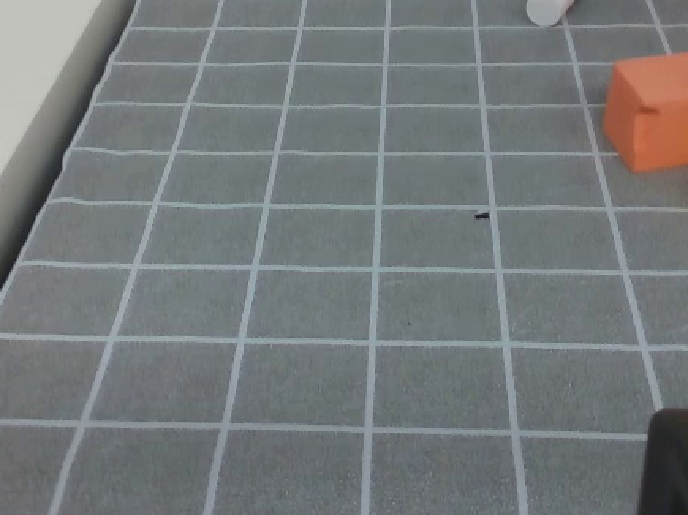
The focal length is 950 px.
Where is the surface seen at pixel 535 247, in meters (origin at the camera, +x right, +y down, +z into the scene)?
(0.083, -0.005, 0.415)

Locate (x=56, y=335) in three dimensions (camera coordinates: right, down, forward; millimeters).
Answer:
(-115, 31, 384)

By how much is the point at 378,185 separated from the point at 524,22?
0.180m

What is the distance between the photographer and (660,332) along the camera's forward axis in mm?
375

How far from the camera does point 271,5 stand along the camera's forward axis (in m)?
0.592

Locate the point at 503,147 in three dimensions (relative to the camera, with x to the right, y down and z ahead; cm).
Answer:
(7.9, -5.5, 47.2)

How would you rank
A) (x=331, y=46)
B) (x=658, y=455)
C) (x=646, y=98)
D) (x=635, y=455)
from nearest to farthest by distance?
(x=658, y=455) < (x=635, y=455) < (x=646, y=98) < (x=331, y=46)

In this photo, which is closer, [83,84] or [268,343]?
[268,343]

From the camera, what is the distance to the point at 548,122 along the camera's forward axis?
1.599 ft

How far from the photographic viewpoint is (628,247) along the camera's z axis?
413mm

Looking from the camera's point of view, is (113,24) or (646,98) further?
(113,24)

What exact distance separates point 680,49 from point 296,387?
1.045ft

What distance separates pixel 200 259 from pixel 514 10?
277 mm

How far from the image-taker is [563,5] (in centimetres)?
56.0

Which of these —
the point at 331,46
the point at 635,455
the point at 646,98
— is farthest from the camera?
the point at 331,46

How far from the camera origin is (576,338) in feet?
1.226

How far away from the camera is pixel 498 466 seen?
13.02 inches

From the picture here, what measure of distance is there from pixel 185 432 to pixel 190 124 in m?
0.201

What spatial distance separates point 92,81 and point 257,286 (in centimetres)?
21.3

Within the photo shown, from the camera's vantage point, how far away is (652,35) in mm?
550

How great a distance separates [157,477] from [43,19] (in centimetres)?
32.9

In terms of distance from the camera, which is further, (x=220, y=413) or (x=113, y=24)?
(x=113, y=24)

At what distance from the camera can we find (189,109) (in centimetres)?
50.6
